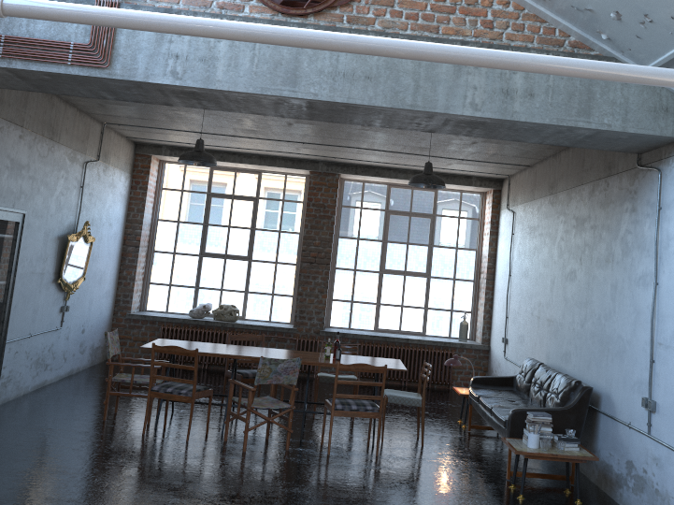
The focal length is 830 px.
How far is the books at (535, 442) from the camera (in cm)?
826.6
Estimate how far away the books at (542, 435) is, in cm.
829.2
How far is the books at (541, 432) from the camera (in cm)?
829.6
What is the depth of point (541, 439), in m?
8.258
